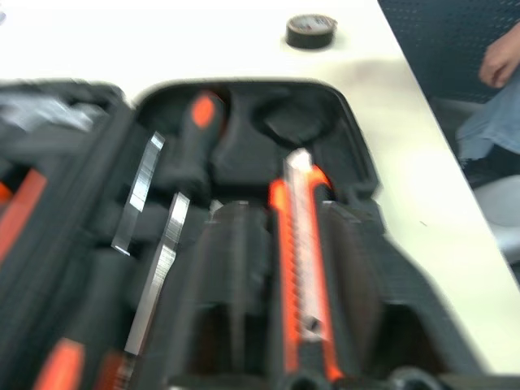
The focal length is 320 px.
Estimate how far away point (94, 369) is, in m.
0.110
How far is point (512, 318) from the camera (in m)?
0.142
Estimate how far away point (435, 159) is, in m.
0.211
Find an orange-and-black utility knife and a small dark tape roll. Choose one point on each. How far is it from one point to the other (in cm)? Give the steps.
Orange-and-black utility knife: pixel (301, 267), depth: about 8.2 cm
Small dark tape roll: pixel (310, 32), depth: about 31.4 cm
Difference in the image plane: about 18.4 cm
Depth difference = 31.4 - 8.2 = 23.2 cm
Total distance = sqrt(difference in the image plane^2 + depth difference^2) = sqrt(18.4^2 + 23.2^2) = 29.6 cm
